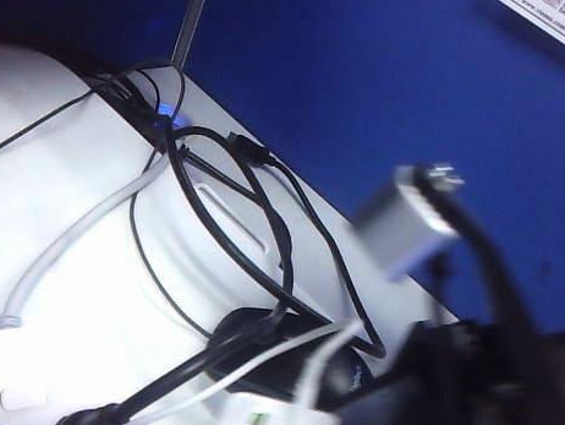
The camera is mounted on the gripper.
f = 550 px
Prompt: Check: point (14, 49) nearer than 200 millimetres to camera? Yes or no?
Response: no

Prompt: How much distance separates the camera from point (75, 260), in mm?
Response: That's 332 millimetres.

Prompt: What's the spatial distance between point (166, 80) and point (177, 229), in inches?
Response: roughly 12 inches

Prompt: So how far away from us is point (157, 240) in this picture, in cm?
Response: Looks like 37 centimetres.

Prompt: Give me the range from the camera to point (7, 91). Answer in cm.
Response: It's roughly 42 centimetres from the lens.

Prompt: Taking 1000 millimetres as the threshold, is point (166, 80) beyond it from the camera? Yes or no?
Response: no

